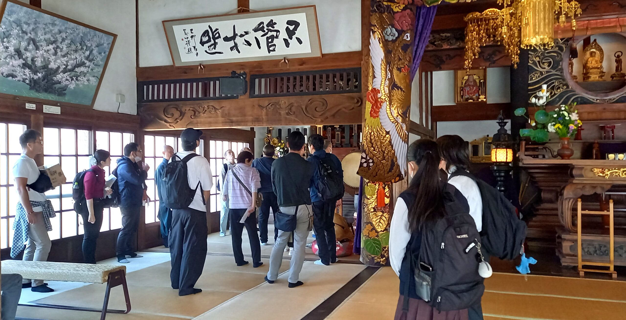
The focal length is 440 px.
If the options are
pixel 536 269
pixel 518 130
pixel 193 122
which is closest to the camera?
pixel 536 269

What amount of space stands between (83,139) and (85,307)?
2.39 m

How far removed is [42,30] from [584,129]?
7.12m

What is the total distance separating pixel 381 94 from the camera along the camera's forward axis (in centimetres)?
460

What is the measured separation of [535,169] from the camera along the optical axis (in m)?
5.86

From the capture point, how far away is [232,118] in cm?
548

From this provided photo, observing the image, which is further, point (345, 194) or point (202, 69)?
point (345, 194)

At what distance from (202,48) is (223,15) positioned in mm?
509

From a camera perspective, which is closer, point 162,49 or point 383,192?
point 383,192

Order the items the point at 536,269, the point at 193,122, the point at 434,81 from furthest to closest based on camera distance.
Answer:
the point at 434,81 > the point at 193,122 > the point at 536,269

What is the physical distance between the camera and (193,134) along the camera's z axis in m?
3.81

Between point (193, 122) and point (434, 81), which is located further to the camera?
point (434, 81)

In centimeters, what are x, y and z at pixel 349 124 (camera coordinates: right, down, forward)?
(43, -42, 515)

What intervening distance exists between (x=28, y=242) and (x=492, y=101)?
23.6 feet

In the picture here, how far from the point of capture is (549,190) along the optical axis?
6133 millimetres

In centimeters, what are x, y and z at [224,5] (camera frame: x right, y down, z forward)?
(-108, -190, 536)

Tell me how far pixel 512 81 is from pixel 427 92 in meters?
1.29

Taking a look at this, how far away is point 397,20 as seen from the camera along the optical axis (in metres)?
4.64

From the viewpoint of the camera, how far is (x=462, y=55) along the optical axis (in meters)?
5.96

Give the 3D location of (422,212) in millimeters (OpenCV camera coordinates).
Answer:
(455, 221, 1819)

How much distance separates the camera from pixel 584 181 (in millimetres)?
4824

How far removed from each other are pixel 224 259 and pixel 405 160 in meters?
2.40

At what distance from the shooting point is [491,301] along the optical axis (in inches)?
136
